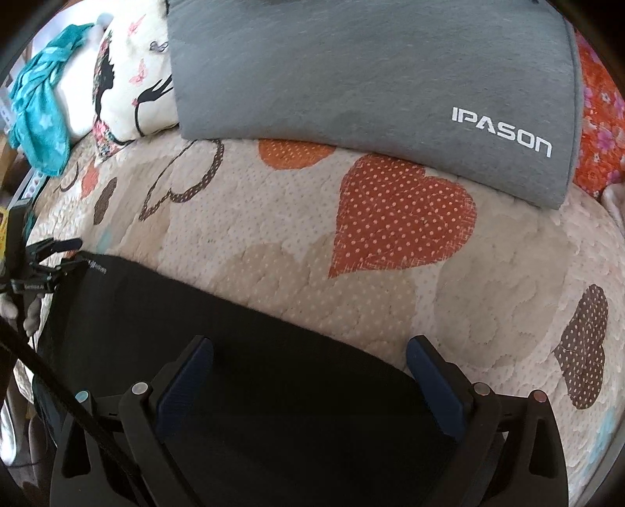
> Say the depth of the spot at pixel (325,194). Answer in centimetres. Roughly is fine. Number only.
14
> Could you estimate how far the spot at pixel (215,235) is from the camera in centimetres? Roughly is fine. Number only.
15
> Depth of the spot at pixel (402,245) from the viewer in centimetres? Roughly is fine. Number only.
12
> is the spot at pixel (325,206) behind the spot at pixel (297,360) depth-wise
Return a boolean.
True
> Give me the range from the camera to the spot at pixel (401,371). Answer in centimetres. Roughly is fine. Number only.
10
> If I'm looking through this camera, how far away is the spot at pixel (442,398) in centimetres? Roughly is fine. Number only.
7
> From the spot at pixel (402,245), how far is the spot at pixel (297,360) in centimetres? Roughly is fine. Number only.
8
